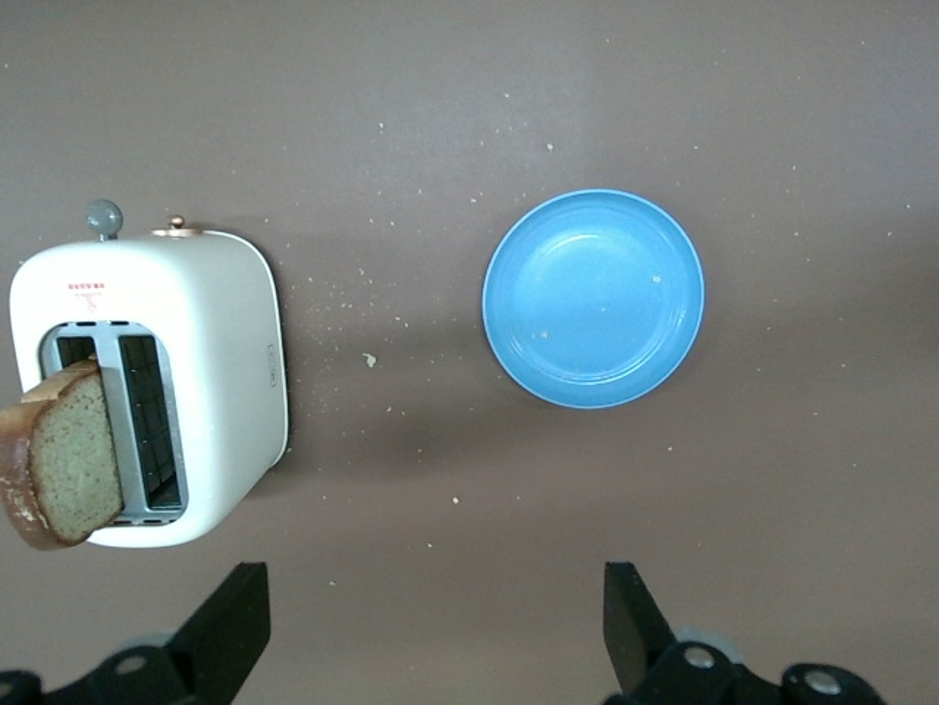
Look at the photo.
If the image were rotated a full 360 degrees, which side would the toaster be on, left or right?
left
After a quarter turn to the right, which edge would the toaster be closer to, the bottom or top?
top
